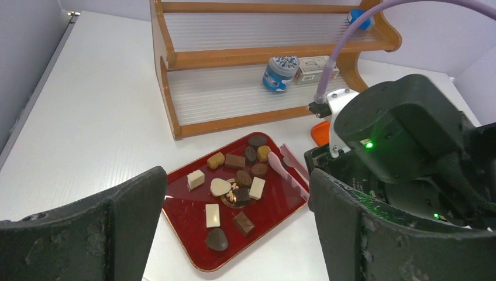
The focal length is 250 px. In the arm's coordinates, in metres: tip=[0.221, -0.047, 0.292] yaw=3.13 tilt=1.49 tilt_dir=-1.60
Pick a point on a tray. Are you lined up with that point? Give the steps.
Tray: at (267, 211)
Spot straight below the gripper: (197, 255)
Gap right in the image ≈ 0.111 m
Gap up in the image ≈ 0.078 m
Image right, in the arm's axes = (cos(yaw), sin(yaw)) = (cos(3.13), sin(3.13)) = (-1.000, 0.012)
Image up, in the arm's axes = (-sin(yaw), cos(yaw)) = (-0.012, -1.000)
Move = gap right * image right + gap up * image up = 0.111 * (-1.000, 0.012) + 0.078 * (-0.012, -1.000) = (-0.112, -0.077) m
Goal = tip + move = (0.221, -0.047) + (-0.112, -0.077) = (0.109, -0.124) m
Distance to move = sqrt((-0.112)^2 + (-0.077)^2) = 0.136 m
Lined up (within 0.02 m)? 0.136 >= 0.02, so no
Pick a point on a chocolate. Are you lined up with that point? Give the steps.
Chocolate: at (245, 225)
Spot straight below the gripper: (197, 255)
Gap right in the image ≈ 0.069 m
Gap up in the image ≈ 0.046 m
Image right, in the arm's axes = (cos(yaw), sin(yaw)) = (cos(3.13), sin(3.13)) = (-1.000, 0.012)
Image up, in the arm's axes = (-sin(yaw), cos(yaw)) = (-0.012, -1.000)
Move = gap right * image right + gap up * image up = 0.069 * (-1.000, 0.012) + 0.046 * (-0.012, -1.000) = (-0.070, -0.045) m
Goal = tip + move = (0.221, -0.047) + (-0.070, -0.045) = (0.151, -0.092) m
Distance to move = sqrt((-0.070)^2 + (-0.045)^2) = 0.083 m
Lined up (within 0.02 m)? 0.083 >= 0.02, so no
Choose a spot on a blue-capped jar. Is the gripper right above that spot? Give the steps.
Blue-capped jar: at (283, 65)
Spot straight below the gripper: (197, 255)
Gap right in the image ≈ 0.126 m
Gap up in the image ≈ 0.358 m
Image right, in the arm's axes = (cos(yaw), sin(yaw)) = (cos(3.13), sin(3.13)) = (-1.000, 0.012)
Image up, in the arm's axes = (-sin(yaw), cos(yaw)) = (-0.012, -1.000)
Move = gap right * image right + gap up * image up = 0.126 * (-1.000, 0.012) + 0.358 * (-0.012, -1.000) = (-0.130, -0.356) m
Goal = tip + move = (0.221, -0.047) + (-0.130, -0.356) = (0.091, -0.403) m
Distance to move = sqrt((-0.130)^2 + (-0.356)^2) = 0.379 m
Lined up (within 0.02 m)? 0.379 >= 0.02, so no
